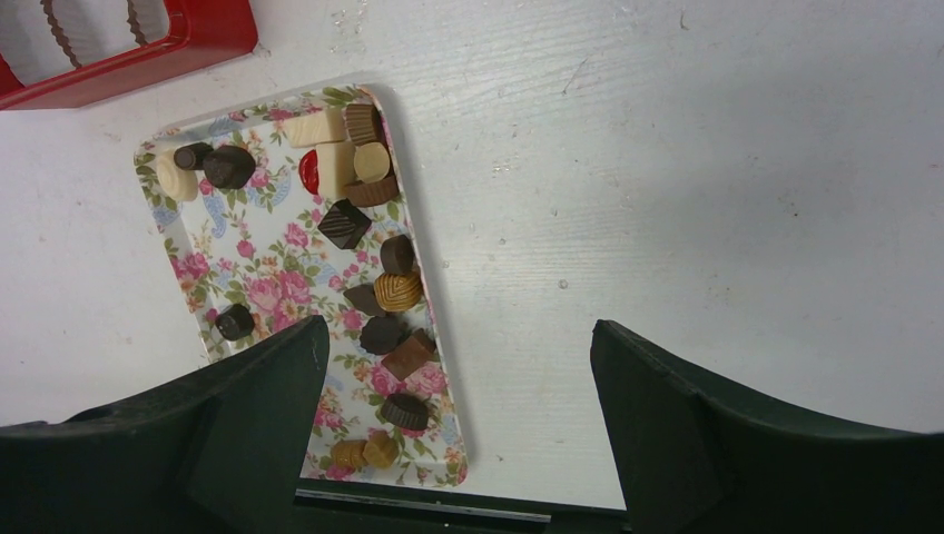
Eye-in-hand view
Seen from the wrist camera, if the arm fetches the chocolate at <345, 223> and brings it back to the gripper's starting point, is the trip back a move to the left?

no

Would the tray at <251, 253> be on the left or right hand side of a person facing the camera head-on?

right

Is the tray at <251, 253> most distant from the right or left edge of the photo?

right

